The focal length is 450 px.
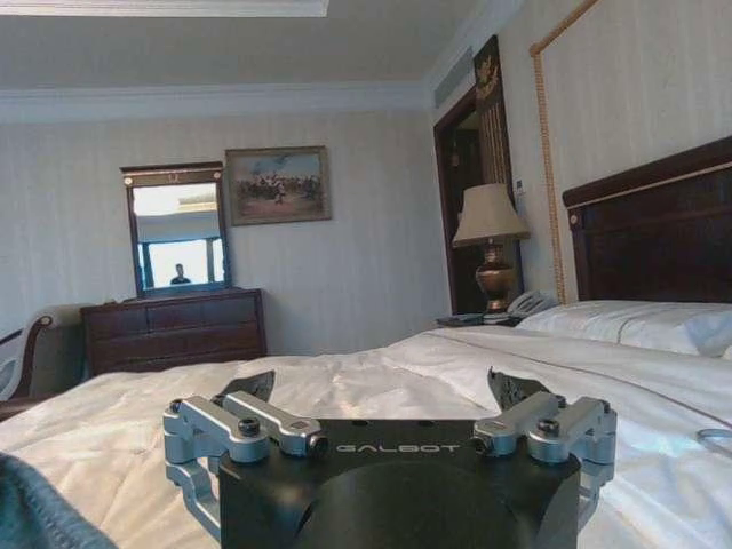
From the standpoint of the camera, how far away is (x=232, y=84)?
11.364 ft

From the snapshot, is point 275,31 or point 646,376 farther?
point 275,31

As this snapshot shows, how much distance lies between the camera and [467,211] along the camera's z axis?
2540mm

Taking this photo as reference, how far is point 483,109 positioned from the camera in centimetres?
289.1

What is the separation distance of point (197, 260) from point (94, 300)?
31.43 inches

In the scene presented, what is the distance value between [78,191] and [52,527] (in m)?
3.690

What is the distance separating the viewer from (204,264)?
343.5cm

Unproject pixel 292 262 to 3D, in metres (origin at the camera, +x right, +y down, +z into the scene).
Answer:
(-0.547, -0.120, 3.591)

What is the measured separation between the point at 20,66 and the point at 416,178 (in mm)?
2905

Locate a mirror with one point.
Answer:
[176, 229]

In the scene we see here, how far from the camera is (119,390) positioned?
50.38 inches

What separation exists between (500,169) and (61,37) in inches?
108.56

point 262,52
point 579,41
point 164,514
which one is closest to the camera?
point 164,514

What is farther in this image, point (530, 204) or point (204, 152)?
point (204, 152)

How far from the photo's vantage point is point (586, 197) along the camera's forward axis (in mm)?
1959

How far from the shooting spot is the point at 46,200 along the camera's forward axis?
10.701 feet

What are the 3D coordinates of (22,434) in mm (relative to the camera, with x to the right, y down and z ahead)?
(-713, 331, 934)

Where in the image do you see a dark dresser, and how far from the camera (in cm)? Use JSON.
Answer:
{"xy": [172, 331], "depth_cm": 296.3}

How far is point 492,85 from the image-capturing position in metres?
2.755
